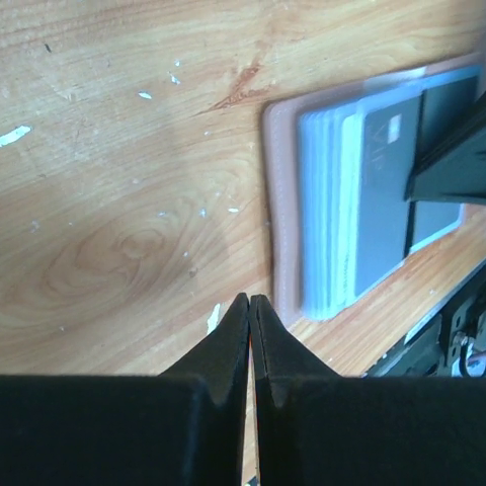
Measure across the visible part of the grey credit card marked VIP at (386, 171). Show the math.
Real span ≈ 8.7 cm
Endpoints: (375, 284), (393, 106)
Span in the image = √((393 - 375)² + (284 - 106)²) = 179 px
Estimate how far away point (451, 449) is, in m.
0.031
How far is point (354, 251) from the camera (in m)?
0.201
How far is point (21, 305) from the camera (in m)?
0.125
